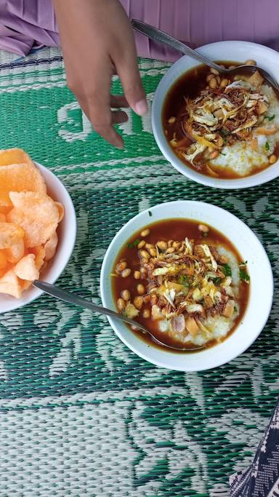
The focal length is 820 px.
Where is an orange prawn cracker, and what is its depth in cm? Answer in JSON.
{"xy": [34, 216], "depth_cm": 79.7}
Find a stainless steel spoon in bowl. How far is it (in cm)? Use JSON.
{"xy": [99, 310], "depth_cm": 80.5}
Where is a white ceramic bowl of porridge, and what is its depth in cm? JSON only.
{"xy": [254, 298], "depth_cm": 82.3}
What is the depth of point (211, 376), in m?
0.829
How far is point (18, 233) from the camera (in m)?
0.790
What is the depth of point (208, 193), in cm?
88.1
